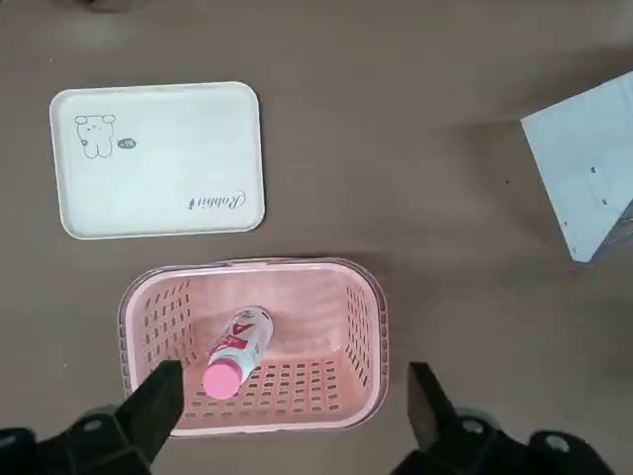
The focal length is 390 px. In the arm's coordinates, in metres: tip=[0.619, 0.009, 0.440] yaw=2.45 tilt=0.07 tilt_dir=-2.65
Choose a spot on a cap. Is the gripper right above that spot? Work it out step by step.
Cap: at (223, 375)
Going straight down, the gripper lands at: (309, 259)
Gap right in the image ≈ -0.088 m
Gap up in the image ≈ -0.100 m
Image right, in the arm's axes = (cos(yaw), sin(yaw)) = (cos(2.45), sin(2.45)) = (-0.770, 0.638)
Image up, in the arm's axes = (-sin(yaw), cos(yaw)) = (-0.638, -0.770)
Move = gap right × image right + gap up × image up = -0.088 × (-0.770, 0.638) + (-0.100) × (-0.638, -0.770) = (0.132, 0.021) m
Target = tip + move = (0.619, 0.009) + (0.132, 0.021) = (0.751, 0.030) m
Distance to move = √(0.132² + 0.021²) = 0.134 m
Lined up (within 0.02 m)? 0.134 ≥ 0.02, so no
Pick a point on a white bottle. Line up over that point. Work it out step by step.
White bottle: at (240, 346)
Going straight down, the gripper lands at: (309, 259)
Gap right in the image ≈ -0.078 m
Gap up in the image ≈ -0.085 m
Image right, in the arm's axes = (cos(yaw), sin(yaw)) = (cos(2.45), sin(2.45)) = (-0.770, 0.638)
Image up, in the arm's axes = (-sin(yaw), cos(yaw)) = (-0.638, -0.770)
Move = gap right × image right + gap up × image up = -0.078 × (-0.770, 0.638) + (-0.085) × (-0.638, -0.770) = (0.114, 0.016) m
Target = tip + move = (0.619, 0.009) + (0.114, 0.016) = (0.733, 0.025) m
Distance to move = √(0.114² + 0.016²) = 0.115 m
Lined up to begin with (within 0.02 m)? 0.115 ≥ 0.02, so no
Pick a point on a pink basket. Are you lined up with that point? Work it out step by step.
Pink basket: at (321, 375)
Going straight down, the gripper lands at: (309, 259)
Gap right in the image ≈ 0.017 m
Gap up in the image ≈ -0.161 m
Image right, in the arm's axes = (cos(yaw), sin(yaw)) = (cos(2.45), sin(2.45)) = (-0.770, 0.638)
Image up, in the arm's axes = (-sin(yaw), cos(yaw)) = (-0.638, -0.770)
Move = gap right × image right + gap up × image up = 0.017 × (-0.770, 0.638) + (-0.161) × (-0.638, -0.770) = (0.090, 0.135) m
Target = tip + move = (0.619, 0.009) + (0.090, 0.135) = (0.709, 0.144) m
Distance to move = √(0.090² + 0.135²) = 0.162 m
Lined up (within 0.02 m)? 0.162 ≥ 0.02, so no
